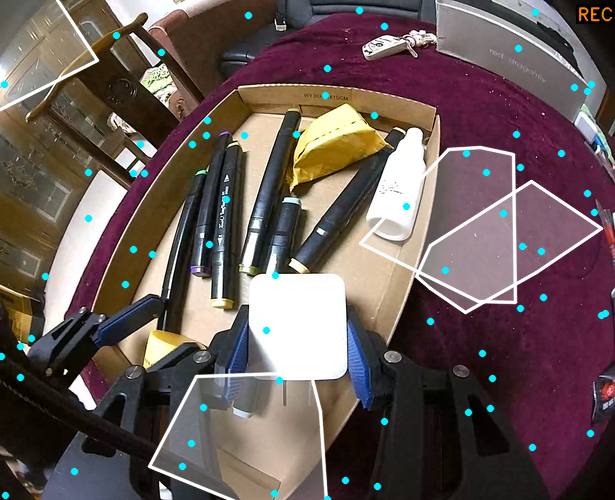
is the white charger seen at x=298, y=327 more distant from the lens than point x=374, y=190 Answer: no
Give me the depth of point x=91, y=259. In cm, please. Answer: 21.0 centimetres
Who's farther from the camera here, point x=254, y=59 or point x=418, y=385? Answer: point x=254, y=59
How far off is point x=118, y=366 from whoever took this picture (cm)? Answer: 14.0 centimetres
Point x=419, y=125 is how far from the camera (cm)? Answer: 14.9 centimetres
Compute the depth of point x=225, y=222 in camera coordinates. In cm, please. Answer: 15.9 centimetres
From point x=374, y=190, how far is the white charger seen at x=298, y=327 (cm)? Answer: 10.8 centimetres
